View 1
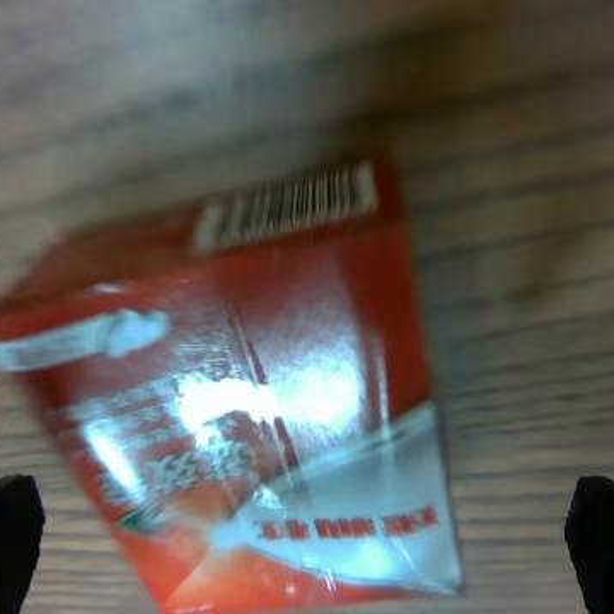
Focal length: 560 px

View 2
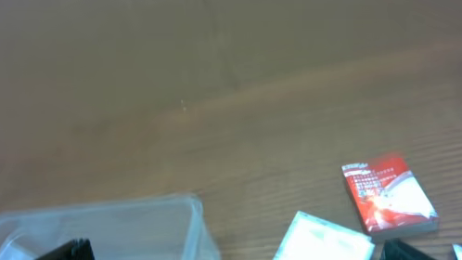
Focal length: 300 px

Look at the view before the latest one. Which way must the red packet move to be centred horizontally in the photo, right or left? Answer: Right.
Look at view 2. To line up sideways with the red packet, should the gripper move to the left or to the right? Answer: Right.
